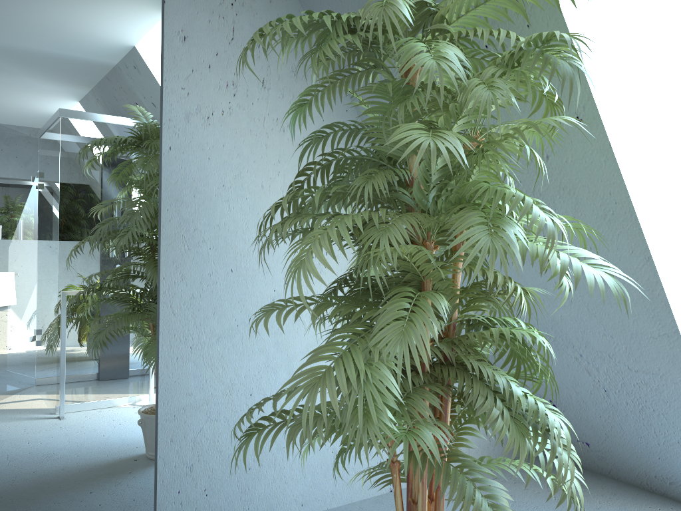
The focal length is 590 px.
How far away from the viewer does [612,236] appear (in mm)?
2130

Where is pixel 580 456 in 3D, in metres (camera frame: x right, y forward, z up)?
(1.29, 3.18, -1.08)

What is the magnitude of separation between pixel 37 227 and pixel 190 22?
956 mm

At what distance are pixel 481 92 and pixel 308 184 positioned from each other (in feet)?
2.07

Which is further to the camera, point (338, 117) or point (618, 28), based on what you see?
point (338, 117)

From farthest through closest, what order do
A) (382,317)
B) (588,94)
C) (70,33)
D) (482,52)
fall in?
(70,33) > (588,94) > (482,52) > (382,317)

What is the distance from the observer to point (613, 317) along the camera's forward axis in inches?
93.3

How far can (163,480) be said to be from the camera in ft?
7.32

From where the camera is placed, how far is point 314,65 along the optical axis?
1341mm

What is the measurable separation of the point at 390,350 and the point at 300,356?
1.36 meters

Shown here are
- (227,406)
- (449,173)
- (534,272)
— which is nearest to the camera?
(449,173)

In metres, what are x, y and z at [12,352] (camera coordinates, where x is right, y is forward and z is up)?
(-1.09, 1.95, -0.32)

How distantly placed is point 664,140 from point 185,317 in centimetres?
187

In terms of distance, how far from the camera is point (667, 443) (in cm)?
261

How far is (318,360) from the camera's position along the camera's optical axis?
4.02ft

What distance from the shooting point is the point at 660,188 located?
2085mm

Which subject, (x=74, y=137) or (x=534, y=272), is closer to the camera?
(x=74, y=137)

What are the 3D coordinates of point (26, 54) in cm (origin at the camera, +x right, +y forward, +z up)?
(-105, 196, 67)

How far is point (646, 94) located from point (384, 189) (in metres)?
1.21

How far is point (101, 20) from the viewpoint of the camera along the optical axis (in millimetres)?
2095

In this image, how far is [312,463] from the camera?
2.60 meters

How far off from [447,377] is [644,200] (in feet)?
3.61

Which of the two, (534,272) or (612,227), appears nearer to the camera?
(612,227)
